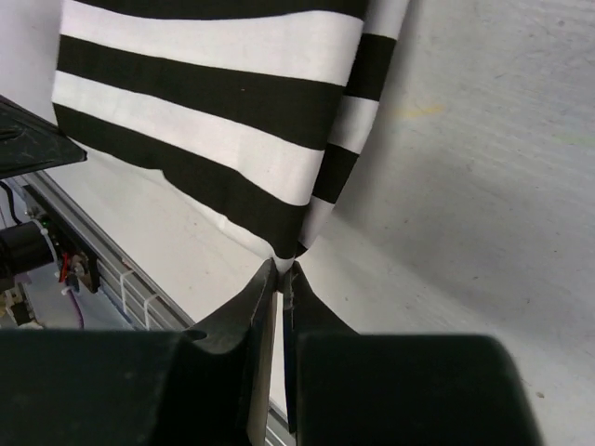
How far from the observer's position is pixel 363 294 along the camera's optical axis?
0.597 ft

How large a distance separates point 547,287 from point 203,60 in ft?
0.521

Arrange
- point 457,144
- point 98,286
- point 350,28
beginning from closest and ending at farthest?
point 350,28 → point 457,144 → point 98,286

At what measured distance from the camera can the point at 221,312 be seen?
9.0 centimetres

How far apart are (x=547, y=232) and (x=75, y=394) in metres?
0.137

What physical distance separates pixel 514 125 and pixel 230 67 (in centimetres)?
10.4

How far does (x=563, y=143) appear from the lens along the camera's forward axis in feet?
0.358

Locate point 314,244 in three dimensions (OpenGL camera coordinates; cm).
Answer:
(0.9, -0.9, -19.2)

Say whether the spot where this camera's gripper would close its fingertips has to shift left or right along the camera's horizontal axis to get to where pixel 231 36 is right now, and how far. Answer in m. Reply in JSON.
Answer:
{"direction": "left", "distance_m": 0.020}

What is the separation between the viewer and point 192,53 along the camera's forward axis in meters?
0.156

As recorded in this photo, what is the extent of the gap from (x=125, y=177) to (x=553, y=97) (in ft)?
0.983

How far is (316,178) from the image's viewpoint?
0.441 ft

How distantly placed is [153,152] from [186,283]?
0.146 meters

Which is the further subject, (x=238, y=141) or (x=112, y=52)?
(x=112, y=52)

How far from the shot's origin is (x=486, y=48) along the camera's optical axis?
0.113 m

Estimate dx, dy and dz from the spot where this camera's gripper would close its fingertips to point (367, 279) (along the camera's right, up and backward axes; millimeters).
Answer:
(40, -8, -28)

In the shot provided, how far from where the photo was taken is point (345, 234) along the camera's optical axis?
17.6 cm

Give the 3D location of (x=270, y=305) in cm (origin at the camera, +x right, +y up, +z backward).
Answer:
(-0.7, -2.0, -9.5)

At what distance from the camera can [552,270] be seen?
0.123m

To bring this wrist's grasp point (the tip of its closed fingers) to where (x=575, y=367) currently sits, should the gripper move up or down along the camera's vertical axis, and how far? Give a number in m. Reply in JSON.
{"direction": "down", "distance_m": 0.034}

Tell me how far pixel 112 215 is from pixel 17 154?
13.0 cm

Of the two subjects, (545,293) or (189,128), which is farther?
(189,128)

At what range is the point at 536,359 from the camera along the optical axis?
0.451 ft

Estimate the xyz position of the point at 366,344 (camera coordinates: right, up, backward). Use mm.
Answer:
(6, -10, -33)

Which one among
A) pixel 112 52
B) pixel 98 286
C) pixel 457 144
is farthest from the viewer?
pixel 98 286

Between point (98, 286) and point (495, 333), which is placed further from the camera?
point (98, 286)

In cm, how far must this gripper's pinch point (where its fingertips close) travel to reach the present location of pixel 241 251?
9.3
